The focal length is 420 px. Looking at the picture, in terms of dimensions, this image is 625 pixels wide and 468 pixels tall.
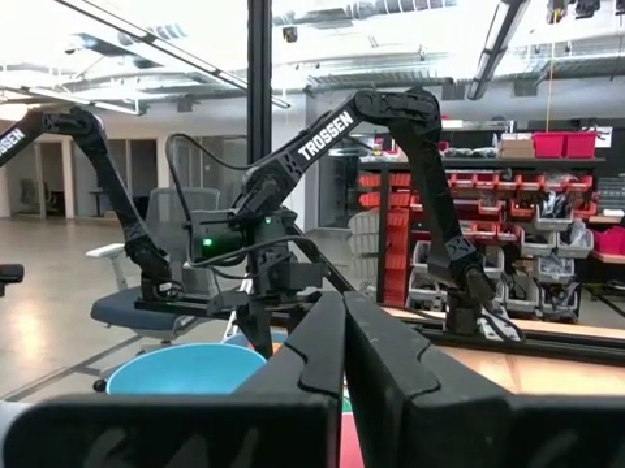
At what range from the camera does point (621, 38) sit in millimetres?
3903

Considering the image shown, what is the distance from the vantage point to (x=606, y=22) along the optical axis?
372.3 cm

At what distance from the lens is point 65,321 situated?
3004 millimetres

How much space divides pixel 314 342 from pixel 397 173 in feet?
8.550

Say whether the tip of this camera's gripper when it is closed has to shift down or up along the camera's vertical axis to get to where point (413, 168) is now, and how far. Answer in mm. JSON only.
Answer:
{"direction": "up", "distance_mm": 121}

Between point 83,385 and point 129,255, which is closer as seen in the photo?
point 129,255

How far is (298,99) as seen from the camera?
5.090m

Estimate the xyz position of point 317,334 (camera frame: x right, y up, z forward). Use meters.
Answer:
(0.001, -0.019, 0.078)

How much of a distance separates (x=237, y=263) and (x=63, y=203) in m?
5.309

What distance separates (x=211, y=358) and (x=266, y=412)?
1.525ft

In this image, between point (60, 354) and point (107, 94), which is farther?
point (107, 94)

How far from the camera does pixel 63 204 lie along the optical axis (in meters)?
4.980

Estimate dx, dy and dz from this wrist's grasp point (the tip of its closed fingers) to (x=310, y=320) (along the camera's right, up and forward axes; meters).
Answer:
(-0.007, 0.002, -0.024)

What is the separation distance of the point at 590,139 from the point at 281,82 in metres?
3.573

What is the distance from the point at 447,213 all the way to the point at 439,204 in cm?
2.0

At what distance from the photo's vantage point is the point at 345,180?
180.11 inches

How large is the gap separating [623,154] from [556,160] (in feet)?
7.798

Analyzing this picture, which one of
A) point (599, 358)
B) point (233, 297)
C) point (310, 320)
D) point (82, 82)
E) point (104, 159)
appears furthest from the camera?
point (82, 82)

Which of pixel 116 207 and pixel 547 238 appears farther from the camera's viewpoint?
pixel 547 238

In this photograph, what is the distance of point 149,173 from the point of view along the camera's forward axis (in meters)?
5.130

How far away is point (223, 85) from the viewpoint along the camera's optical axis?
16.097 feet

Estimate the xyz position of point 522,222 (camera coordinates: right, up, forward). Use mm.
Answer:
(1049, 55, 2126)

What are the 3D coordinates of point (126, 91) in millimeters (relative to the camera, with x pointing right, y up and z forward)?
(-2232, 1713, 4947)

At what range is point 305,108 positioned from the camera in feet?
16.711

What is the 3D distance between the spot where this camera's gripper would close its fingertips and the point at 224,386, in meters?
0.387

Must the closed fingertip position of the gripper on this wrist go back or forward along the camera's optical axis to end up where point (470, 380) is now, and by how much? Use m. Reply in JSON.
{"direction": "back", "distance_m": 0.048}

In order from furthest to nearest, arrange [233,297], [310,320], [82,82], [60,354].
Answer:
[82,82] → [60,354] → [233,297] → [310,320]
